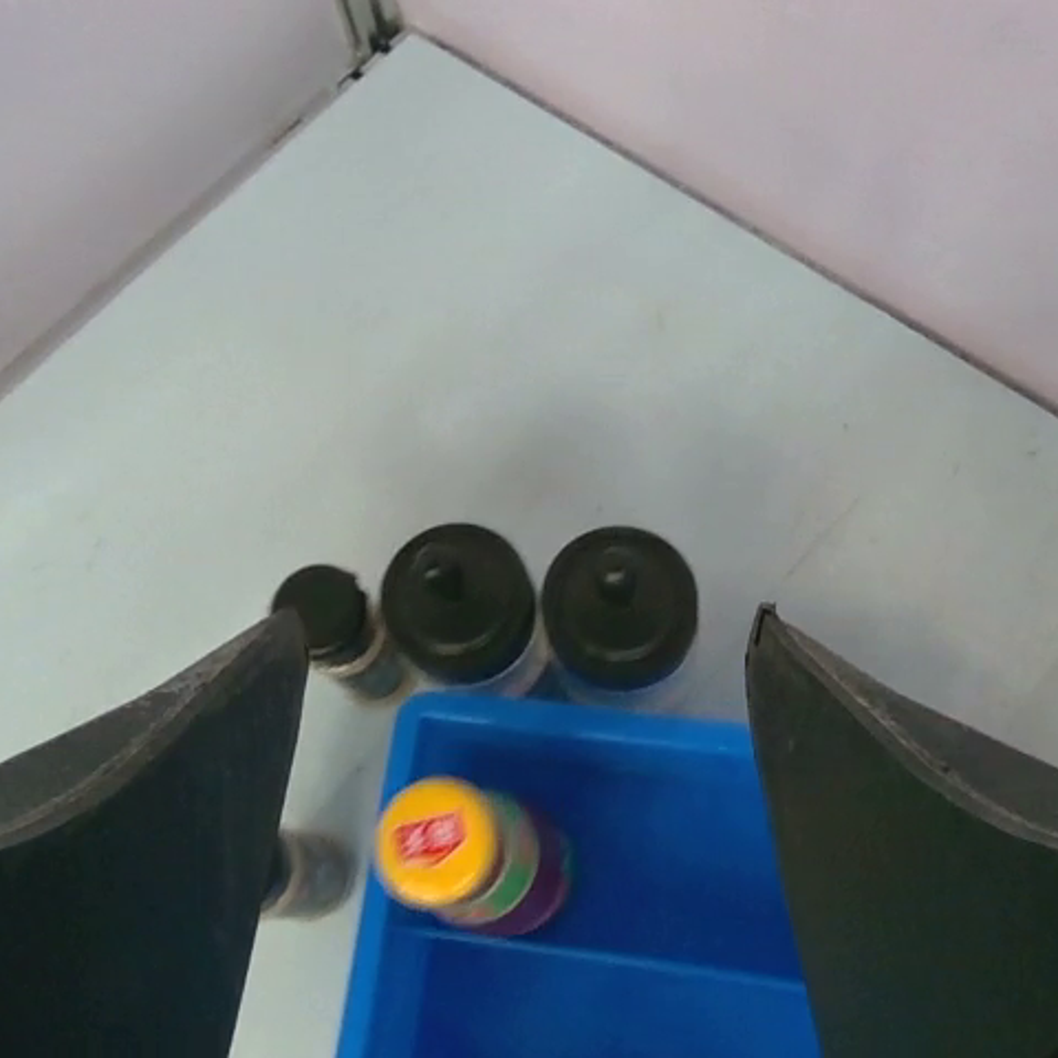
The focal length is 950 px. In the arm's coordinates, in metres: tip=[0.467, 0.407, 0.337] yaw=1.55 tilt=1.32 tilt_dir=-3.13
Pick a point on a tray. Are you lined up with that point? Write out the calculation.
Tray: pixel (627, 849)
Spot straight below the gripper: (613, 846)
Gap right in the image ≈ 0.006 m
Gap up in the image ≈ -0.001 m
Image right, in the arm's axes = (cos(yaw), sin(yaw)) = (cos(1.55), sin(1.55)) = (0.021, 1.000)
Image up, in the arm's axes = (-sin(yaw), cos(yaw)) = (-1.000, 0.021)
Move = gap right × image right + gap up × image up = 0.006 × (0.021, 1.000) + (-0.001) × (-1.000, 0.021) = (0.001, 0.006) m
Target = tip + move = (0.467, 0.407) + (0.001, 0.006) = (0.468, 0.413) m
Length of the move = √(0.001² + 0.006²) = 0.006 m
Lined up (within 0.02 m)? 0.006 < 0.02, so yes
